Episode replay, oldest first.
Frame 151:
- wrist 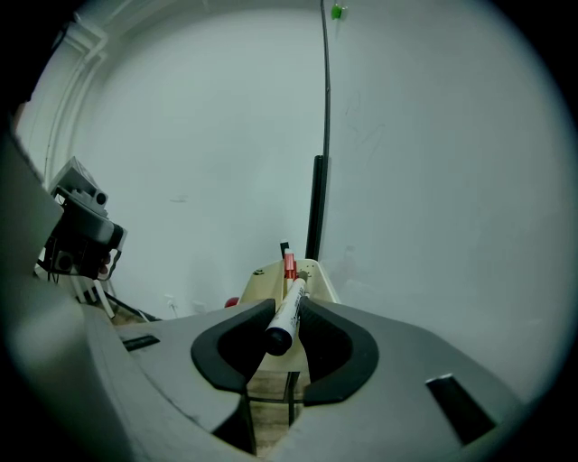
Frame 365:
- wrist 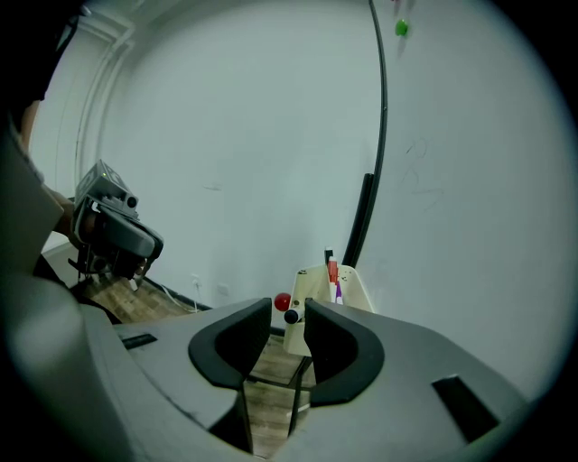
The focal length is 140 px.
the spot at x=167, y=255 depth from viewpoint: 816 mm
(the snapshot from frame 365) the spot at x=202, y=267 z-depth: 777 mm
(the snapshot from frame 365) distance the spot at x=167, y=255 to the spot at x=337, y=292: 1177 mm
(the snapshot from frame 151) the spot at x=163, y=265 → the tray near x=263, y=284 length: 825 mm
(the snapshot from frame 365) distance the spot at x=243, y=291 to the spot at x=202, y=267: 309 mm
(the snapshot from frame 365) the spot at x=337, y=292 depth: 189 mm
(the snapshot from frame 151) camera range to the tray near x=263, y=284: 181 mm
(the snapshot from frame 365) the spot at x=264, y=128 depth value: 531 mm
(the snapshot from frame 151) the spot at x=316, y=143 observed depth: 541 mm
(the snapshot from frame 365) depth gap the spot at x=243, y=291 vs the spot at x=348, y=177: 232 mm
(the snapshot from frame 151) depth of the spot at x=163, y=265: 612 mm
